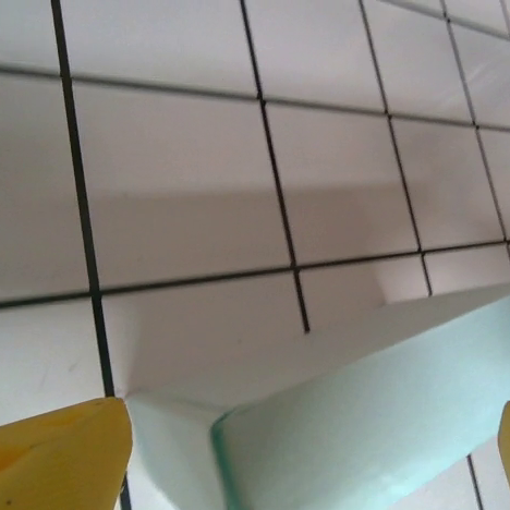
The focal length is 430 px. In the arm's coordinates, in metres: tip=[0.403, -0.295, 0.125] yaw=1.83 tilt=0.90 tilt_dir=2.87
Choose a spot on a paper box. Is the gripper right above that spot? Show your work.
Paper box: at (398, 414)
Where the gripper would land: (282, 417)
Offset right in the image ≈ 0.037 m
Offset up in the image ≈ 0.000 m
Image right, in the arm's axes = (cos(yaw), sin(yaw)) = (cos(1.83), sin(1.83)) = (-0.256, 0.967)
Image up, in the arm's axes = (-sin(yaw), cos(yaw)) = (-0.967, -0.256)
Move = offset right × image right + offset up × image up = 0.037 × (-0.256, 0.967) + 0.000 × (-0.967, -0.256) = (-0.009, 0.036) m
New position = tip + move = (0.403, -0.295) + (-0.009, 0.036) = (0.394, -0.259) m
Length of the move = √((-0.009)² + 0.036²) = 0.037 m
Lined up (within 0.02 m)? 0.037 ≥ 0.02, so no
